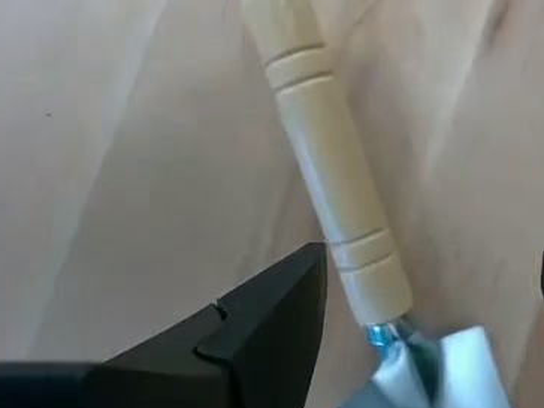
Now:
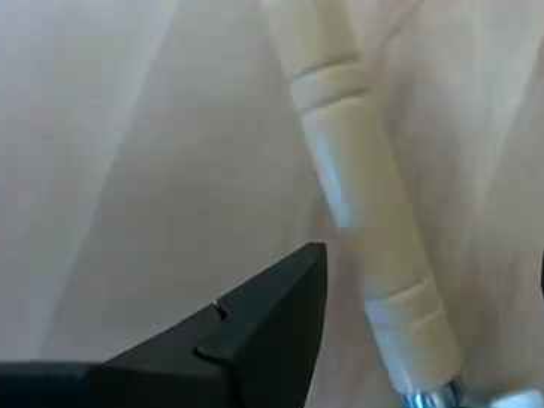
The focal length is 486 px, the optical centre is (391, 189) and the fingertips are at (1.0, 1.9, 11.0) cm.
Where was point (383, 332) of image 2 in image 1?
[346, 272]
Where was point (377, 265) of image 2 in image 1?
[341, 217]
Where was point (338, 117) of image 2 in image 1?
[308, 94]
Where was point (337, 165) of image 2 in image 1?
[306, 134]
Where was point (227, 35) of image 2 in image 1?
[211, 25]
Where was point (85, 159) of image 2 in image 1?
[84, 139]
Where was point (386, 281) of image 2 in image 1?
[348, 231]
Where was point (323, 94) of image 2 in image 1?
[294, 75]
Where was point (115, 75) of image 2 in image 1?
[110, 63]
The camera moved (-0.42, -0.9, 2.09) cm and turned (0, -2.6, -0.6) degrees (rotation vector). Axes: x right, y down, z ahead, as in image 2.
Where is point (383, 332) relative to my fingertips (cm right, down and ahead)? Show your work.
Match in image 1: (346, 272)
Lens distortion: small
Without the rotation = (346, 272) rotated by (0, 2.6, 0.6) degrees = (367, 271)
Shift in y = 271 - 332 = -61 px
Pixels from centre = 271 - 189 = 82 px
Depth = (focal length × move down - pixels from centre × move ahead) / shift = (486 × (-0.9) - 82 × 2.09) / (-61) = (-437.4 - 171.38) / (-61) = -608.78 / (-61) = 10.0 cm
Right of the camera = (x - centre x) × depth / focal length = (383 - 391) × 10.0 / 486 = -0.2 cm
Down from the camera = (y - centre y) × depth / focal length = (332 - 189) × 10.0 / 486 = 2.9 cm
Offset = (right, down, depth) - fingertips = (-0.2, 2.9, 10.0) - (1.0, 1.9, 11.0) = (-1.2, 1.0, -1.0) cm
Is that point where the fingertips would close? yes
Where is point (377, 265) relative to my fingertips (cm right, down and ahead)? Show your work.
Match in image 1: (341, 217)
Lens distortion: small
Without the rotation = (341, 217) rotated by (0, 2.6, 0.6) degrees = (363, 216)
Shift in y = 216 - 265 = -49 px
Pixels from centre = 216 - 189 = 27 px
Depth = (focal length × move down - pixels from centre × move ahead) / shift = (486 × (-0.9) - 27 × 2.09) / (-49) = (-437.4 - 56.43) / (-49) = -493.83 / (-49) = 10.1 cm
Right of the camera = (x - centre x) × depth / focal length = (377 - 391) × 10.1 / 486 = -0.3 cm
Down from the camera = (y - centre y) × depth / focal length = (265 - 189) × 10.1 / 486 = 1.6 cm
Offset = (right, down, depth) - fingertips = (-0.3, 1.6, 10.1) - (1.0, 1.9, 11.0) = (-1.3, -0.3, -0.9) cm
Is that point where the fingertips would close? yes
